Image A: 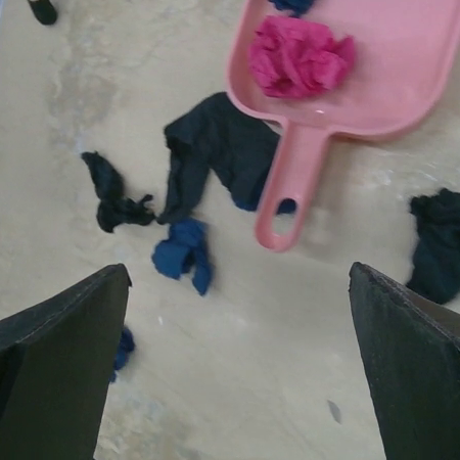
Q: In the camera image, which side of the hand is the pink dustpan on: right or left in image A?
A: Right
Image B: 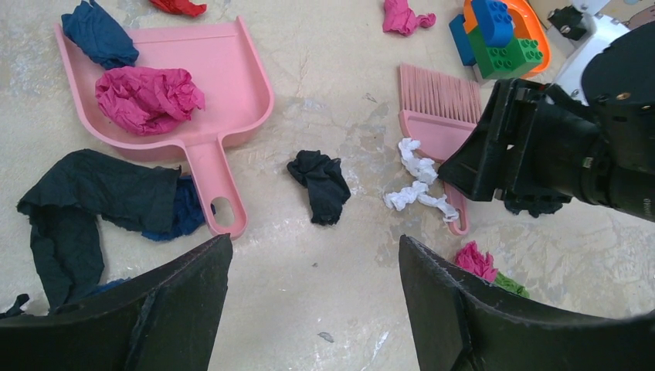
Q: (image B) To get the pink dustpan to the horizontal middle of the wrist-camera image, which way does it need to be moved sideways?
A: Right
